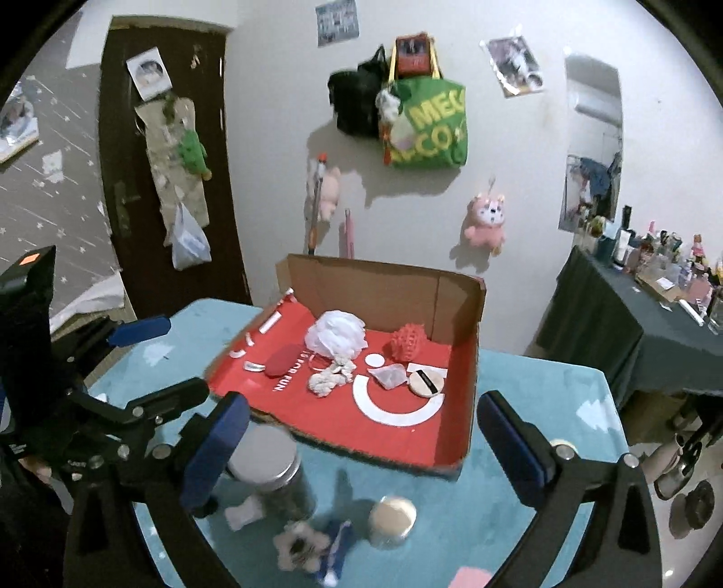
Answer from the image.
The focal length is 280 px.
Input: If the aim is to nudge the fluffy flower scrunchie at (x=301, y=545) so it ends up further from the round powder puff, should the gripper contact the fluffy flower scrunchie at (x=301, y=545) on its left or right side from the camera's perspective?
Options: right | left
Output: right
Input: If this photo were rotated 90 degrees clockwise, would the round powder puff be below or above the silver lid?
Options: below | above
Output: below
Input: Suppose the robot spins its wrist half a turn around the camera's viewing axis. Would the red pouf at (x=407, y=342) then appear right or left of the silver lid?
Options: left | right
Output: left
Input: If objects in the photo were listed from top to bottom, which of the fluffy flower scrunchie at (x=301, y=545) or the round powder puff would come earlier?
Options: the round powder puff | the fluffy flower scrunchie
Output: the round powder puff
